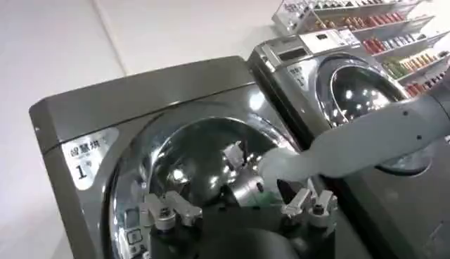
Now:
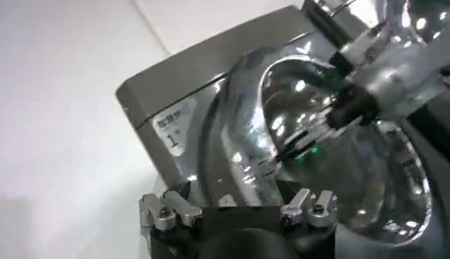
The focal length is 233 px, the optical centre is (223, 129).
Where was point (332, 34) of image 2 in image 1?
[271, 88]
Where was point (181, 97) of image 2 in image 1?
[105, 126]
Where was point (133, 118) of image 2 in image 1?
[42, 141]
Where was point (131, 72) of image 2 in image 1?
[77, 82]
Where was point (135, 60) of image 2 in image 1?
[85, 71]
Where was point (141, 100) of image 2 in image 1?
[57, 123]
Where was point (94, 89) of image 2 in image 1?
[29, 93]
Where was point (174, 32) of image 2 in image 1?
[134, 51]
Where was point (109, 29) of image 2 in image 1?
[63, 34]
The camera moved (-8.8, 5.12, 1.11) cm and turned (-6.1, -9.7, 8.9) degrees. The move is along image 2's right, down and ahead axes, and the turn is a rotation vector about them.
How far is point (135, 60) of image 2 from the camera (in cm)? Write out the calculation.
In image 1: (85, 71)
Lens distortion: small
Corrected for the turn = (85, 71) rotated by (6.1, 9.7, -8.9) degrees = (122, 68)
Shift in x = 122 - 135 = -13 px
Pixels from centre = 122 - 223 = -101 px
Depth = (focal length * move right - pixels from centre * move ahead) / shift = (233 * (-8.8) - (-101) * 1.11) / (-13) = (-2050.4 - (-112.11)) / (-13) = -1938.29 / (-13) = 149.1 cm
